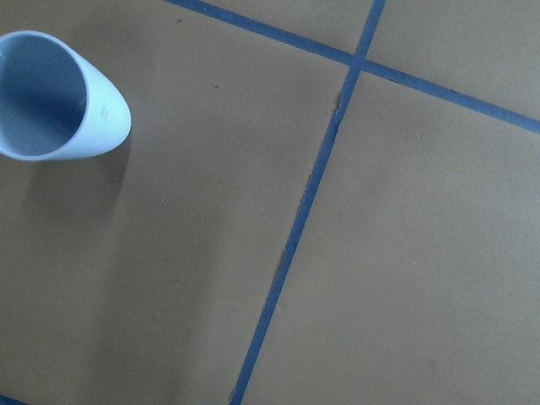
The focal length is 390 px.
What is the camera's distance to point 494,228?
349 mm

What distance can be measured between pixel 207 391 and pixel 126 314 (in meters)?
0.10

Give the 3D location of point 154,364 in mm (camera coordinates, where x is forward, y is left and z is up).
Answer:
(358, 107, -150)

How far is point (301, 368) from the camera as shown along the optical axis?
1.174 ft

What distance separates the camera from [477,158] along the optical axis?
1.134 feet

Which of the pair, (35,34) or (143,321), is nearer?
(35,34)

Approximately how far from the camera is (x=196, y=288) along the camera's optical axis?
353 mm

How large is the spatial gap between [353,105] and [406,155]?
2.54 inches

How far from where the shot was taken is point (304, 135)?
34.5 centimetres

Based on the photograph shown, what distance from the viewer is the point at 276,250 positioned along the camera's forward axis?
0.35 m

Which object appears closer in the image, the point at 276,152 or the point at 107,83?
the point at 107,83

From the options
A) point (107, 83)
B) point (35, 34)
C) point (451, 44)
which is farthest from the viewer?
point (451, 44)

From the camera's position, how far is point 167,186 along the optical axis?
34.8cm

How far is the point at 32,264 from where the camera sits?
35.2cm

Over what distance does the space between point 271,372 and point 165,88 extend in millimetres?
273

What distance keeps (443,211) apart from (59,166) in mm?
344

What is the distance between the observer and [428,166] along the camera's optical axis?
346 mm

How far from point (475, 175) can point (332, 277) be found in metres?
0.16

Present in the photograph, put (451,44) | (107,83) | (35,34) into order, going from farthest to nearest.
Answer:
(451,44)
(107,83)
(35,34)

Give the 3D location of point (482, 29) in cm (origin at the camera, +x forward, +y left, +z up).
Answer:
(33.9, -18.4, 14.9)

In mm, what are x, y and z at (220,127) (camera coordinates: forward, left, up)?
(344, 44, 65)

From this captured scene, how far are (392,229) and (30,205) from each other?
325 millimetres
